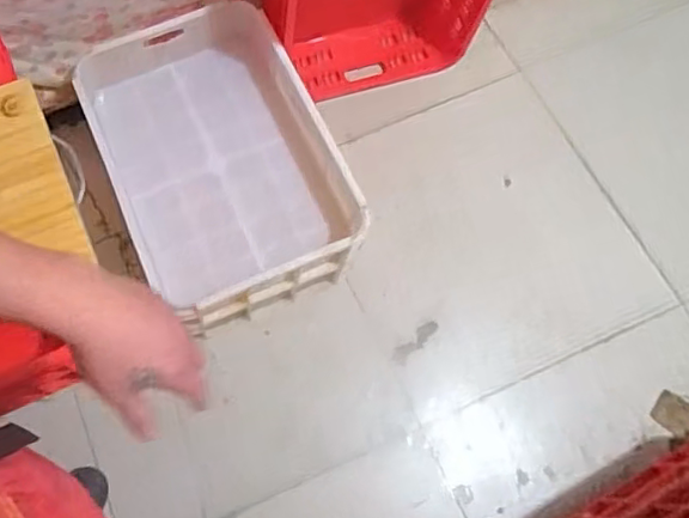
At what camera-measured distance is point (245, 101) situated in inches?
53.25

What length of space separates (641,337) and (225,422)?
0.82 m

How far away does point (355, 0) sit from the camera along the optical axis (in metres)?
1.48

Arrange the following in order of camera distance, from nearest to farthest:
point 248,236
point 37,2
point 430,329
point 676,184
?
point 37,2, point 248,236, point 430,329, point 676,184

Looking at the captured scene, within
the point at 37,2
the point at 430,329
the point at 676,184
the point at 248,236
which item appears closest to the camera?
the point at 37,2

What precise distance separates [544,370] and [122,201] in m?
0.88

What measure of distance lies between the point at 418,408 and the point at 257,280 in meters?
0.43

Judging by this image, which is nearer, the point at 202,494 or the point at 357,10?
the point at 202,494

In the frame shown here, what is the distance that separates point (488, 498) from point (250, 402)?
46.2cm

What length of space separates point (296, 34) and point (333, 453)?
2.946ft

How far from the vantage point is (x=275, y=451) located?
137.7 cm

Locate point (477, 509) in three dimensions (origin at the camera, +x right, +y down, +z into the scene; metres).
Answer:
(0.226, 0.443, 1.408)

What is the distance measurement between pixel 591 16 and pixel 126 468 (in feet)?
4.81

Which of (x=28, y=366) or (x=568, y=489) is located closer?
(x=28, y=366)

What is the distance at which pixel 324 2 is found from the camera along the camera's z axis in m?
1.49

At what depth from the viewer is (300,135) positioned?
4.391 ft

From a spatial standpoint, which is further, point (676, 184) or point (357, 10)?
point (676, 184)

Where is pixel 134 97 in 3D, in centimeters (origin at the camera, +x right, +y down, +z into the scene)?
(-42.4, -32.5, 134.2)

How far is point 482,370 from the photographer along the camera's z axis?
1469 millimetres

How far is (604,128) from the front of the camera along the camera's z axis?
174.0 cm

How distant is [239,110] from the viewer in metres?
1.35

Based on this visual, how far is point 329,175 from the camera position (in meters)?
1.31

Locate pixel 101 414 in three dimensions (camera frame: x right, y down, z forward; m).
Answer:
(-0.468, 0.295, 1.327)
